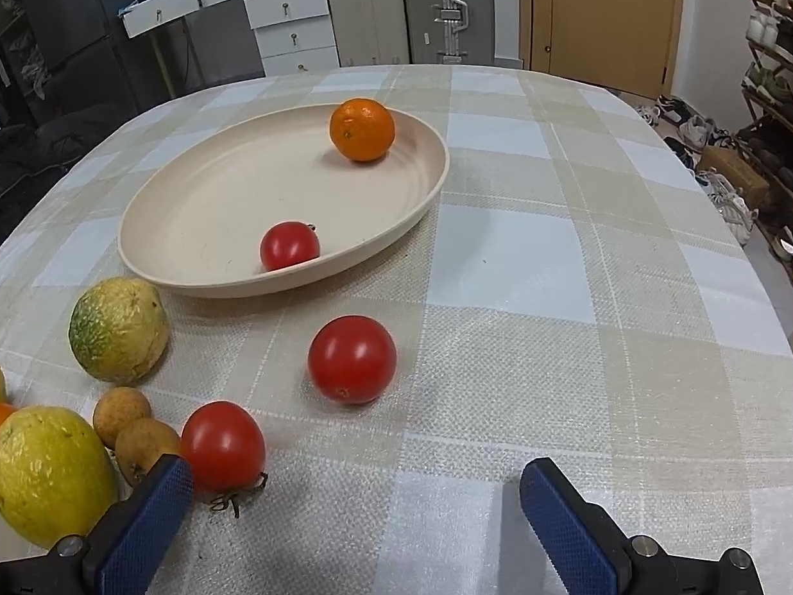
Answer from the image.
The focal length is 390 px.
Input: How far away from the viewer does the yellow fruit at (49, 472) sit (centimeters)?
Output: approx. 8.9 centimetres
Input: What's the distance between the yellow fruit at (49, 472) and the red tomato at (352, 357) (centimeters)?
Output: approx. 10.6 centimetres
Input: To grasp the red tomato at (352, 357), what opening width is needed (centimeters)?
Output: approx. 2.9 centimetres
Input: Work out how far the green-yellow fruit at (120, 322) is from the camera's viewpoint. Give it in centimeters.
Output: approx. 13.4 centimetres
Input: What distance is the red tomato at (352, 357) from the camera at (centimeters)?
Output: approx. 12.4 centimetres
